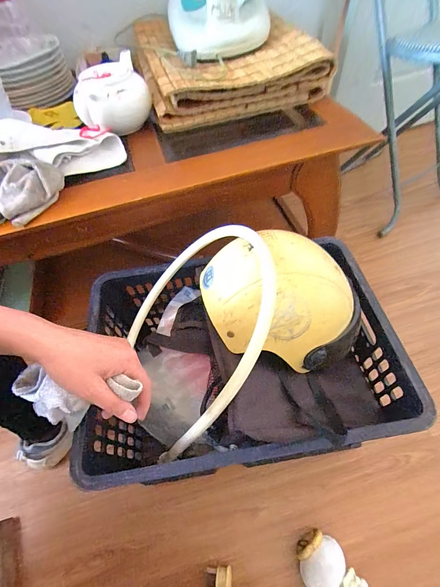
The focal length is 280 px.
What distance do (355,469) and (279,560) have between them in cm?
21.8

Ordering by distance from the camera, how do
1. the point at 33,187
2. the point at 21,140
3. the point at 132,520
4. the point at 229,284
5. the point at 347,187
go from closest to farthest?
the point at 229,284, the point at 33,187, the point at 21,140, the point at 132,520, the point at 347,187

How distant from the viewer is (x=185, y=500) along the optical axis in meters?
0.570

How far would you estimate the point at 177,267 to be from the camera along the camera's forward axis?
527mm

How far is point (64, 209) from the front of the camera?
0.459 m

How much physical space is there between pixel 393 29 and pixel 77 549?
1462 millimetres

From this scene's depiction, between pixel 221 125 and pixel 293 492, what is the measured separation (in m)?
0.766

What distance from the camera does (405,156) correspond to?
4.225 ft

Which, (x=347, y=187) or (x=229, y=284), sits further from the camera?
(x=347, y=187)

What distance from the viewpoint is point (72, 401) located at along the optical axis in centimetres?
29.1

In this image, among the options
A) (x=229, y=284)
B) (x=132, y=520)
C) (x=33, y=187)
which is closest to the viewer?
(x=229, y=284)

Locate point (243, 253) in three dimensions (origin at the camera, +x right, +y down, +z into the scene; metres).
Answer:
(0.033, -0.056, 0.402)

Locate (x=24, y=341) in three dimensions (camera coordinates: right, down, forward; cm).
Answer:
(-17.4, 4.3, 25.4)

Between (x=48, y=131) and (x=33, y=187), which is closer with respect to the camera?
(x=33, y=187)

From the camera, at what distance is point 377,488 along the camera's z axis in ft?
1.840

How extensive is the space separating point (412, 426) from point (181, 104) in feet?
2.159

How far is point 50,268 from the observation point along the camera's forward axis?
574 mm

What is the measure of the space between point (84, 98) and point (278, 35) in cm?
45.8

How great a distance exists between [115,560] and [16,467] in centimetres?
29.8

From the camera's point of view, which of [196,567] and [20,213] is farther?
[196,567]

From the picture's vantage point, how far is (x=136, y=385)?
0.294 metres

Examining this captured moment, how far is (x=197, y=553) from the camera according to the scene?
528 millimetres

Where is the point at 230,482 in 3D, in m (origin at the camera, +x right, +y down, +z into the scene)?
(0.021, 0.386, 0.581)
